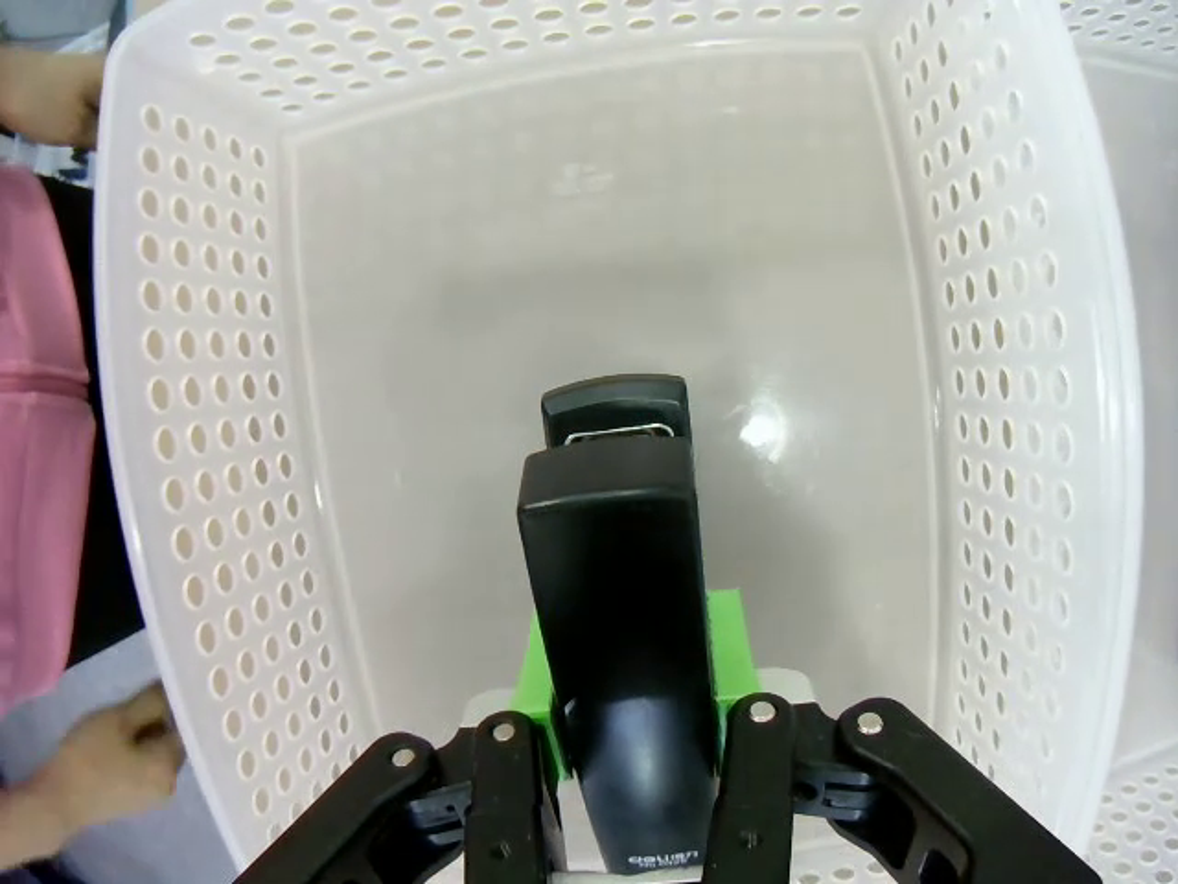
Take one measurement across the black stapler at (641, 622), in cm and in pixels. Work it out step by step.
Real size ≈ 2.6 cm
Opposite edges: (542, 632), (707, 616)
Size in the image = √((707 − 542)² + (632 − 616)²) = 166 px
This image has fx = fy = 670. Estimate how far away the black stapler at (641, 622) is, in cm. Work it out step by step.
Distance = focal length × real size / size in the image = 670 × 2.6 / 166 = 10.5 cm
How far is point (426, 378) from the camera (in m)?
0.188
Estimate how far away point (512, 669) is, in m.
0.196
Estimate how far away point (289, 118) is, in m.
0.173
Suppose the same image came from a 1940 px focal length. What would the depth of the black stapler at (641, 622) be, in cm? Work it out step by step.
Distance = focal length × real size / size in the image = 1940 × 2.6 / 166 = 30.4 cm
